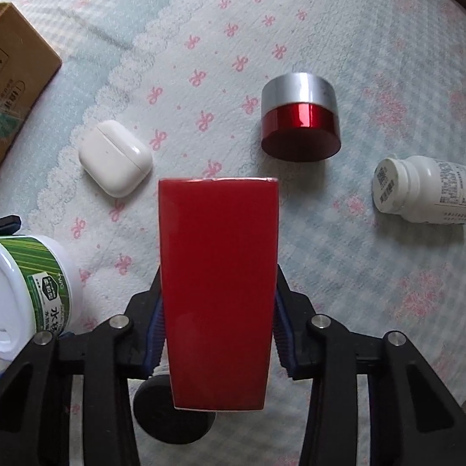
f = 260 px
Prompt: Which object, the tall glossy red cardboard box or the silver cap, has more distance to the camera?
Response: the silver cap

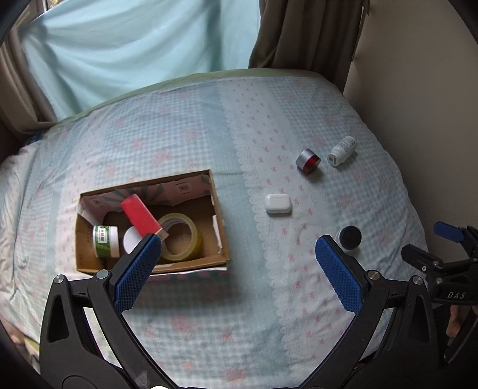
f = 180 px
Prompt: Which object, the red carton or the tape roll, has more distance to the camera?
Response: the tape roll

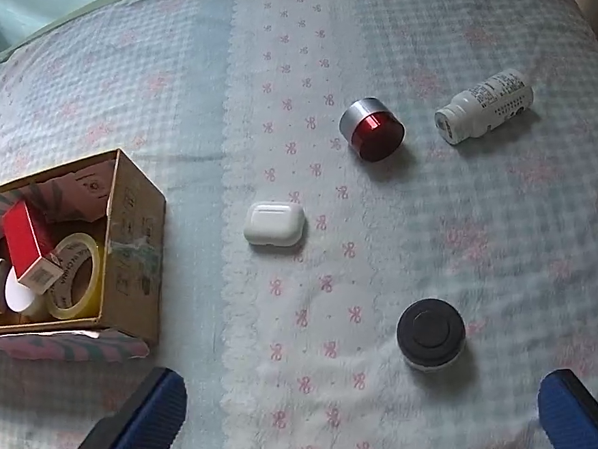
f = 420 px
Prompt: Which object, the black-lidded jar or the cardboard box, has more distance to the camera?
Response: the cardboard box

